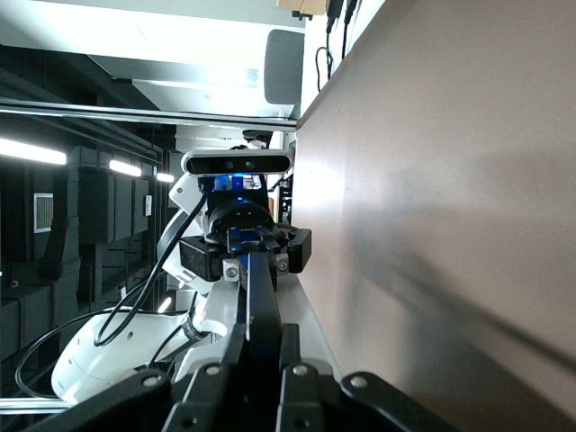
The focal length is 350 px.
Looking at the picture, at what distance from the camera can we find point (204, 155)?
0.33 meters

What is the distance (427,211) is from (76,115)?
4.541 feet

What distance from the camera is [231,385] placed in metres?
0.12

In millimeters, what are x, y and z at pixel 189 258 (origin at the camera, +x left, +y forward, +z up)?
(92, 316, -37)

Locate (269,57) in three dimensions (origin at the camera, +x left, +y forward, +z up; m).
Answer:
(0.131, 2.178, 1.007)

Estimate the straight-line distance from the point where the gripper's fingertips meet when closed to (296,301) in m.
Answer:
0.07

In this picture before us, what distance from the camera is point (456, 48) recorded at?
0.30 meters

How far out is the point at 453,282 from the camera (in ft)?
0.95

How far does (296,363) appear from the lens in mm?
124

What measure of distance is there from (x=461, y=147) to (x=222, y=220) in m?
0.21

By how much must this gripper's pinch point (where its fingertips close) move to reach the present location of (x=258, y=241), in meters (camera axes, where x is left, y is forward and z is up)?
(0.015, 0.117, 0.040)

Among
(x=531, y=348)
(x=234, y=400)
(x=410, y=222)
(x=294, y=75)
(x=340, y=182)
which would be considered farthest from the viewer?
(x=294, y=75)

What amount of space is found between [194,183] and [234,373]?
0.29 metres

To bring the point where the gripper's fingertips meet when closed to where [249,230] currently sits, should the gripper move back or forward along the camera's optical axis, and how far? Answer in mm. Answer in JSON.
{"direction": "forward", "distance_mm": 137}

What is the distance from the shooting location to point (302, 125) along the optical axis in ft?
4.12

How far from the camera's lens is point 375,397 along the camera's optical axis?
4.04 inches

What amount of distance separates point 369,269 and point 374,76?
280 millimetres

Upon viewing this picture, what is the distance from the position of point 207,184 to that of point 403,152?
22.4 centimetres

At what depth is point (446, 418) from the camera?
29.0 cm

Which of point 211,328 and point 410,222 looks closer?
point 211,328

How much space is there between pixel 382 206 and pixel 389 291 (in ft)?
0.36

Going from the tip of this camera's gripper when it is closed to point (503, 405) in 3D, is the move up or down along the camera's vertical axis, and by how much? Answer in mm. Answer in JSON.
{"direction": "down", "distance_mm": 64}

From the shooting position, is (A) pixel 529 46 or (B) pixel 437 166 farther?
(B) pixel 437 166

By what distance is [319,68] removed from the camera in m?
0.97

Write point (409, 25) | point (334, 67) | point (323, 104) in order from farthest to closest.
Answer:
1. point (323, 104)
2. point (334, 67)
3. point (409, 25)

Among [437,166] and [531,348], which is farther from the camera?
[437,166]

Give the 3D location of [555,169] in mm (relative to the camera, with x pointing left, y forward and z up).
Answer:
(-150, 195, 27)
